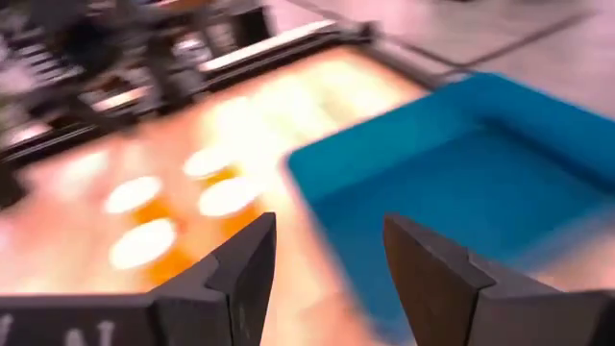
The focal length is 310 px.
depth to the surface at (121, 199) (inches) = 12.3
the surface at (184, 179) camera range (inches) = 17.1
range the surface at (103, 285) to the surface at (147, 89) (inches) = 16.3
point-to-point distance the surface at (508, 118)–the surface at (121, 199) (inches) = 16.2
